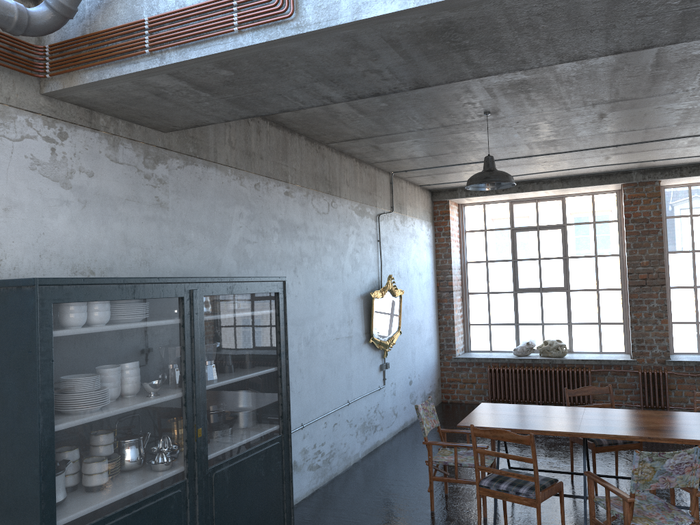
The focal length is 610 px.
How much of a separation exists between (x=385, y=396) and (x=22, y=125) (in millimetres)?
6230

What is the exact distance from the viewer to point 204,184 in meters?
5.07

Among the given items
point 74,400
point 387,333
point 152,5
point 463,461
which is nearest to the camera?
point 74,400

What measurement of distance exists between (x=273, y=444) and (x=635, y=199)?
7738mm

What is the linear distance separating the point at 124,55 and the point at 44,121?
0.72 meters

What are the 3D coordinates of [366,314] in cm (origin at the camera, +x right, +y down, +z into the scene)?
(22, 70, 811)

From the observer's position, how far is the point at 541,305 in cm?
1117

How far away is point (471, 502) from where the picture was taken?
19.8 ft

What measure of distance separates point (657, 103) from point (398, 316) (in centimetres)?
449

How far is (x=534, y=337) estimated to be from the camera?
11.2 meters

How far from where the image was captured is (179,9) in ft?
10.5

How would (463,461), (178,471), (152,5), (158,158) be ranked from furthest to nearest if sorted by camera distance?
(463,461) > (158,158) > (178,471) > (152,5)

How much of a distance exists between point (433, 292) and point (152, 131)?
7.27 m

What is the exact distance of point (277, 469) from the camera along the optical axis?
4797 millimetres

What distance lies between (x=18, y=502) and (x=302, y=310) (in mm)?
3807

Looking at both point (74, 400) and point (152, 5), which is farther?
point (152, 5)

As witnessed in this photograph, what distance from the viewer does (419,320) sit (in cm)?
1017

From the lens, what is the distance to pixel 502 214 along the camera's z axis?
1152 cm

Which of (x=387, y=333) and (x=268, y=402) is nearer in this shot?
(x=268, y=402)

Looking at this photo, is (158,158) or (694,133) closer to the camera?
(158,158)

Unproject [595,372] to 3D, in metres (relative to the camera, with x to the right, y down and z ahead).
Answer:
(4.07, 1.82, 10.08)

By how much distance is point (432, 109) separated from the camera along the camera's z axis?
5.95m

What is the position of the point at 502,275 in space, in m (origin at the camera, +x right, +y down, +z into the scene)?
(2.90, 0.25, 11.50)
